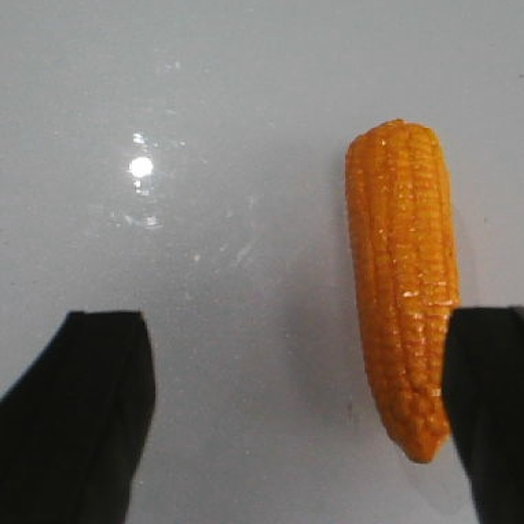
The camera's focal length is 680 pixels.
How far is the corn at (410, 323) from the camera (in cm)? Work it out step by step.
Physical size ≈ 13.4 cm
Opposite edges: (390, 122), (425, 461)
Apparent size = √((425 - 390)² + (461 - 122)²) = 341 px
Depth = focal length × physical size / apparent size = 680 × 13.4 / 341 = 26.7 cm
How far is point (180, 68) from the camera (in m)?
0.36
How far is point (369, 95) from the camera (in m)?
0.35
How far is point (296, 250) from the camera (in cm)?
31.2
